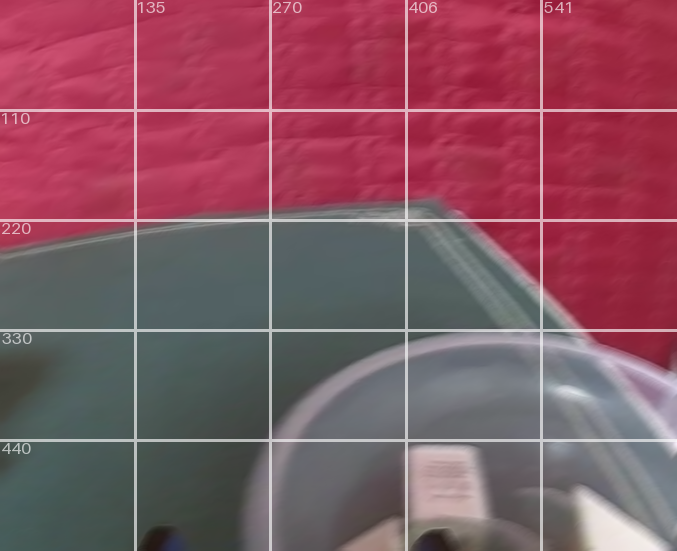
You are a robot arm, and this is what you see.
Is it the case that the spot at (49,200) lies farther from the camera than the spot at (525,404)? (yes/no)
yes

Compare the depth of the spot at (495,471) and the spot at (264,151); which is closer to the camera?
The spot at (495,471) is nearer.

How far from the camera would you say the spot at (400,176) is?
About 0.685 m from the camera.

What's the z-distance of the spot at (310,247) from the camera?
About 0.511 m.

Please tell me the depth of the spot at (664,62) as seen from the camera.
0.656 m.

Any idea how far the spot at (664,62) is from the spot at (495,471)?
0.744 m or so.

